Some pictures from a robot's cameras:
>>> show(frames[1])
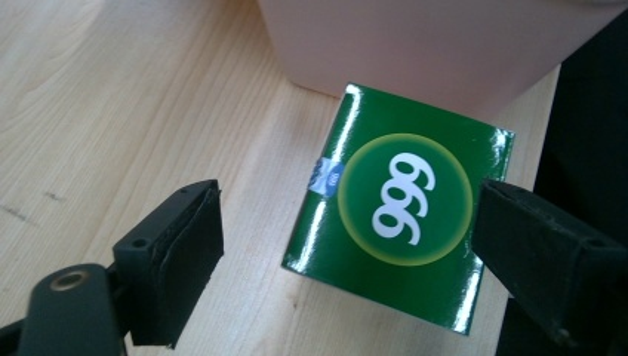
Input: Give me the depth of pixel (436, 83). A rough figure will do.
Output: 9 inches
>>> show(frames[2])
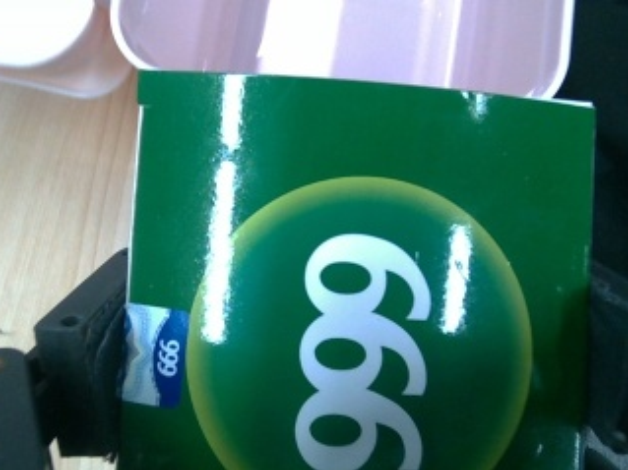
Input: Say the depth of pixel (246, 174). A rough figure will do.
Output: 3 inches
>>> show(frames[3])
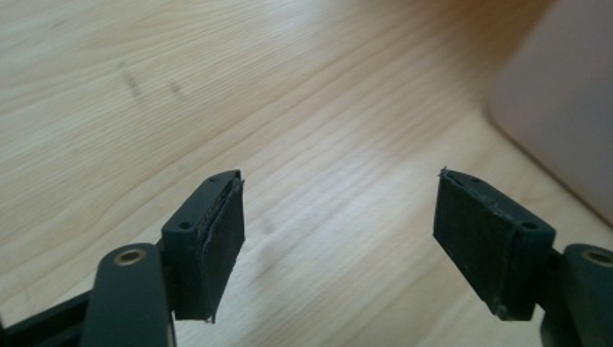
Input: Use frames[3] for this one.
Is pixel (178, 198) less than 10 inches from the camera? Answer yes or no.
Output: Yes
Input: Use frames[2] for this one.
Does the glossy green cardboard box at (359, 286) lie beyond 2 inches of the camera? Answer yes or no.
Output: Yes
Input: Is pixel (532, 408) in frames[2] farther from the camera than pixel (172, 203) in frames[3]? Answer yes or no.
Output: No
